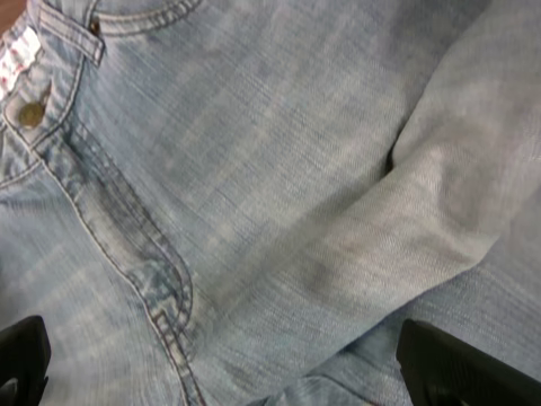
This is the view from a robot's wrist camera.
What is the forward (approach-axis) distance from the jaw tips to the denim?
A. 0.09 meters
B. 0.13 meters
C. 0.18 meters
A
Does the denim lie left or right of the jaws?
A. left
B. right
B
